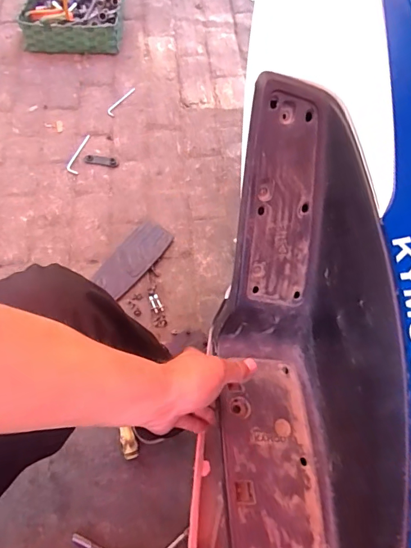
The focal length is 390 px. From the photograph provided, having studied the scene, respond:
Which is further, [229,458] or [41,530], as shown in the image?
[41,530]

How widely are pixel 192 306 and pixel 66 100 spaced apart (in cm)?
75.3

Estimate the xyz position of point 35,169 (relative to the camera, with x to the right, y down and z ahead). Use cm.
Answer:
(-48.6, -30.1, 102.4)

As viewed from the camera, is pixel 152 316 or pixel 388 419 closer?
pixel 388 419

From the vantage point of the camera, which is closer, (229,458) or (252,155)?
(252,155)

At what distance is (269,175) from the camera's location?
0.44 metres

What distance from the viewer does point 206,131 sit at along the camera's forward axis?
1137mm

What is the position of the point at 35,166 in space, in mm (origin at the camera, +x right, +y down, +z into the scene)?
(-490, -312, 1028)

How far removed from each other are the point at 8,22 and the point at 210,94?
31.43 inches

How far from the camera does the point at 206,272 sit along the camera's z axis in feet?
3.20

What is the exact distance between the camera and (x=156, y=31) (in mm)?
1280

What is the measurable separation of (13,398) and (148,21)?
1.41 metres

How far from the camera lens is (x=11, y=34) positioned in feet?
4.03

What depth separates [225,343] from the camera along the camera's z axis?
545mm

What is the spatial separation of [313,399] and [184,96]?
988 millimetres

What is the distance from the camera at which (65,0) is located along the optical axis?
3.811ft

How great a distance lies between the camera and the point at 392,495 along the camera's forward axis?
405 mm

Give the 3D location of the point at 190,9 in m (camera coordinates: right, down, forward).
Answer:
(-0.064, -0.967, 1.355)

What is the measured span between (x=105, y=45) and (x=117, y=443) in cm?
114.9

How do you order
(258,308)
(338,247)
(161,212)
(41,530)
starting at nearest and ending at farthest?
(338,247) < (258,308) < (41,530) < (161,212)

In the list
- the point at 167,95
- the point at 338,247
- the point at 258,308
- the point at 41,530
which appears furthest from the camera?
the point at 167,95

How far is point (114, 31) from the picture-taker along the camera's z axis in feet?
3.73

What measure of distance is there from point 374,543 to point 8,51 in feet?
5.02
